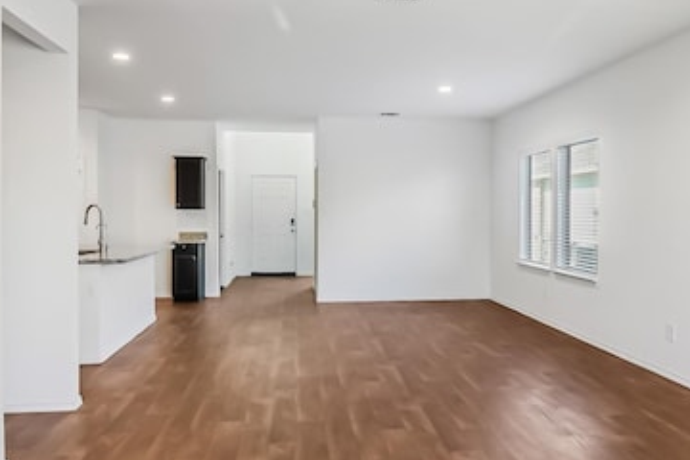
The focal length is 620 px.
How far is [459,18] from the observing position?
4.14 meters

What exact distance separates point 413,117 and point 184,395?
5.33m

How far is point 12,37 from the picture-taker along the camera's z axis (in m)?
3.68

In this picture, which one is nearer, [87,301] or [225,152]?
[87,301]

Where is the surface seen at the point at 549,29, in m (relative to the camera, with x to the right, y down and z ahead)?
(1.46, -1.43, 4.34)

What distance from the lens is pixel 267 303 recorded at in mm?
8411

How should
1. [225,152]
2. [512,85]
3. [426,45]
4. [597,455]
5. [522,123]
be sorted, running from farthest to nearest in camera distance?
[225,152], [522,123], [512,85], [426,45], [597,455]

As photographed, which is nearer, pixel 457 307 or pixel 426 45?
pixel 426 45

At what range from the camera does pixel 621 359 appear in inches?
195

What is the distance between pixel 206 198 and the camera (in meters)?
8.93

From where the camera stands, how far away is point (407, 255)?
8490 millimetres

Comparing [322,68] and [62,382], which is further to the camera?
[322,68]

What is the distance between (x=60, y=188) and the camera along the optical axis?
3.76 metres

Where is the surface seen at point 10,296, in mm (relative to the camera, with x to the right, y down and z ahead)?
(-1933, 389, 3734)

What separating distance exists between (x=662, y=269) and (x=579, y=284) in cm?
136

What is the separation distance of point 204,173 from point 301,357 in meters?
4.39

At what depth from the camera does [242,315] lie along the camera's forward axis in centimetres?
744

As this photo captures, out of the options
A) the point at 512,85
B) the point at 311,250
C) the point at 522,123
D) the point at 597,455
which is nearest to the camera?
the point at 597,455

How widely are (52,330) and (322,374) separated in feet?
6.10

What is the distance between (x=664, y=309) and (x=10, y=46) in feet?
15.4

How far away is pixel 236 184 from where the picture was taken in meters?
12.1

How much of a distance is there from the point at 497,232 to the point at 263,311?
328 centimetres

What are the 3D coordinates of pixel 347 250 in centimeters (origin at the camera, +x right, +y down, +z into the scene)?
(6, 28, 838)
